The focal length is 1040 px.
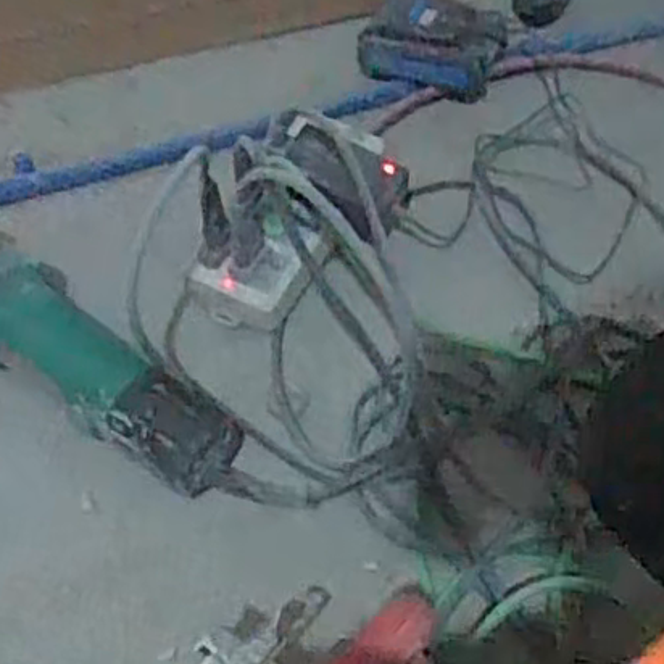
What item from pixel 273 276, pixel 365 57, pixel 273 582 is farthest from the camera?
pixel 365 57

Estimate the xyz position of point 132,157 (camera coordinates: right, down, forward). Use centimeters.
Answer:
(-15.3, -13.4, 81.1)

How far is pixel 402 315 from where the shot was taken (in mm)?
721

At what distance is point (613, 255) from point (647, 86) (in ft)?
0.576

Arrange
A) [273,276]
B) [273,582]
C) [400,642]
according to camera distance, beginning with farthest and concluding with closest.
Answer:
[273,276]
[273,582]
[400,642]

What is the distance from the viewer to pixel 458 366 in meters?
0.708

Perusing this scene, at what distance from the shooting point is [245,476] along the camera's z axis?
68.0 centimetres

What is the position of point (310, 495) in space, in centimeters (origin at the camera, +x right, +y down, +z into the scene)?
(-1.4, 10.7, 67.7)

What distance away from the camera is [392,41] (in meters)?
0.833

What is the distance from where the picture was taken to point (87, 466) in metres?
0.688

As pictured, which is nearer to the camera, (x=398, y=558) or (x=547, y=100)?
(x=398, y=558)

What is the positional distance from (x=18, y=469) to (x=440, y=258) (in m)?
0.329

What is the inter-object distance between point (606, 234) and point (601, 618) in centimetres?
30.5

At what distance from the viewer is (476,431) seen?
0.690 m

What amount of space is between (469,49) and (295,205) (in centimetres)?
22.7

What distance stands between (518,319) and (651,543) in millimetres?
180

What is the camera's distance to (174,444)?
2.101 ft

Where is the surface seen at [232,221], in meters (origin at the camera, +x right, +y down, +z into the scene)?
(-0.069, -0.076, 0.726)

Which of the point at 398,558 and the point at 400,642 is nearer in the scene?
the point at 400,642

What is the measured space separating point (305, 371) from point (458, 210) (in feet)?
0.604

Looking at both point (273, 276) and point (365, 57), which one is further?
point (365, 57)

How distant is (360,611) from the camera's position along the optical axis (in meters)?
0.641

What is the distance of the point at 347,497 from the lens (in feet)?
2.211
